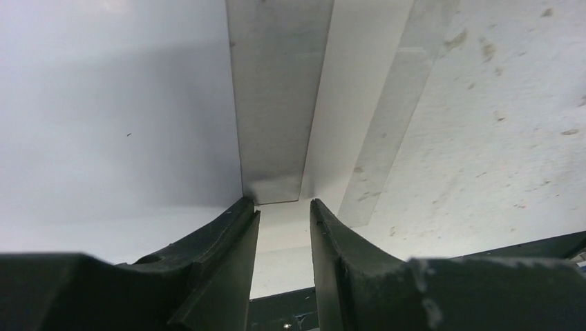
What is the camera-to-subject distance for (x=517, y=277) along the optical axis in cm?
3.1

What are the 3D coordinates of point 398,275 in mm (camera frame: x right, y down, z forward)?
(12, 12, 34)

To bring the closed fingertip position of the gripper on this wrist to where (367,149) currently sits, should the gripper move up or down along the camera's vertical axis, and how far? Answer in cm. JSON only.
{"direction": "up", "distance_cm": 2.6}

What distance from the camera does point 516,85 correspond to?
0.420ft

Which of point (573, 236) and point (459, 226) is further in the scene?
point (573, 236)

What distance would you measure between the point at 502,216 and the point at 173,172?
0.241 meters

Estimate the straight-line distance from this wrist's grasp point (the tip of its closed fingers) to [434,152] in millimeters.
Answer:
82

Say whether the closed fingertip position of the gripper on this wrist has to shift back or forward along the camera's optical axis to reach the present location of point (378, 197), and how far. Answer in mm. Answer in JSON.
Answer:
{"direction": "forward", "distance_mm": 23}

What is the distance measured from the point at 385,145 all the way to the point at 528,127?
7.9 centimetres

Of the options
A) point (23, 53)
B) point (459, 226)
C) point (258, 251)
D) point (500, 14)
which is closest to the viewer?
point (23, 53)

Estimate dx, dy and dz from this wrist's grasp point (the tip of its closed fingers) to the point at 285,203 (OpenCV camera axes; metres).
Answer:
(0.002, 0.001, 0.009)

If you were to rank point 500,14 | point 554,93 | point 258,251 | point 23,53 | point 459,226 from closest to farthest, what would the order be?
point 23,53 → point 500,14 → point 554,93 → point 258,251 → point 459,226

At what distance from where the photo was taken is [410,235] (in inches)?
8.71

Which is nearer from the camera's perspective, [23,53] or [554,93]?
[23,53]

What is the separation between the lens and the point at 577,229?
11.43 inches

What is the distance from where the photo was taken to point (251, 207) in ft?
0.432

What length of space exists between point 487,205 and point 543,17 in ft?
0.461

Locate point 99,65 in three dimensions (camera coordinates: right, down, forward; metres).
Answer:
(-0.056, -0.031, 0.087)

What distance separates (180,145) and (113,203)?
0.153 feet

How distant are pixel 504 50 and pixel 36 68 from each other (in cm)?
15.7

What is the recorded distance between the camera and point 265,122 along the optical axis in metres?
0.115

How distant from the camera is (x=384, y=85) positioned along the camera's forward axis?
4.47 inches

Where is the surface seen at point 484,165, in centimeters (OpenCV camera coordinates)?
(11.0, -0.2, 17.0)

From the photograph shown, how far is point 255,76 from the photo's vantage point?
0.329ft

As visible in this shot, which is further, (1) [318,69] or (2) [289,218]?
(2) [289,218]

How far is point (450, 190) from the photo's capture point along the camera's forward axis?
18.4 centimetres

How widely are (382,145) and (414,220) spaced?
9.1 centimetres
